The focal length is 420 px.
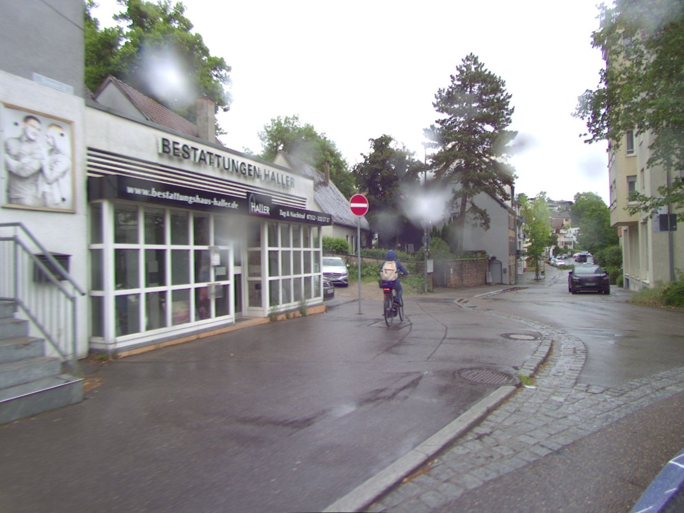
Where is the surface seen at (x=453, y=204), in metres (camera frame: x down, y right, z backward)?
(-3.97, 8.81, -33.47)

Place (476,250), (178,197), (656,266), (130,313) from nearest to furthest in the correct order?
1. (178,197)
2. (130,313)
3. (656,266)
4. (476,250)

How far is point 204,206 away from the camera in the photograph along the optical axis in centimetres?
764

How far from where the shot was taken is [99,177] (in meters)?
6.31

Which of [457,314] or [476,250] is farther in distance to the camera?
[476,250]

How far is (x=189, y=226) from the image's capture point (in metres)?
8.59

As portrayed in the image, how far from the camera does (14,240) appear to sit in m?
5.28

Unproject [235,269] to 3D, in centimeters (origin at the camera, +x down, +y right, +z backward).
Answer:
(30, -240, -960)

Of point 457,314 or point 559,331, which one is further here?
point 457,314

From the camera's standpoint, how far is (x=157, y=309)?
771 cm

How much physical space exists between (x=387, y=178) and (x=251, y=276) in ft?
92.2

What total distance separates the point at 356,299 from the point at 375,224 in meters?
22.4

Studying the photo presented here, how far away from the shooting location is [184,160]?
805cm

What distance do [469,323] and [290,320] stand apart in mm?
4033

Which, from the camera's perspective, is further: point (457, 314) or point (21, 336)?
point (457, 314)

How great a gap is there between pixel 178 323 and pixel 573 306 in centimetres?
1271

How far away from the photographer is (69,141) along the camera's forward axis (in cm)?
598

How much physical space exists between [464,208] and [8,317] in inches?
1270

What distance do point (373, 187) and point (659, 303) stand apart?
26.7m

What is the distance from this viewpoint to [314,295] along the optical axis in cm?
1166

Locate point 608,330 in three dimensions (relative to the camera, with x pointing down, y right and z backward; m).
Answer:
(1.51, 5.67, -9.04)

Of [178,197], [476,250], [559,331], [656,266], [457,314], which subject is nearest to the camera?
[178,197]

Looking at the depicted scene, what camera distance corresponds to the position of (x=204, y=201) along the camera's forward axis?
293 inches
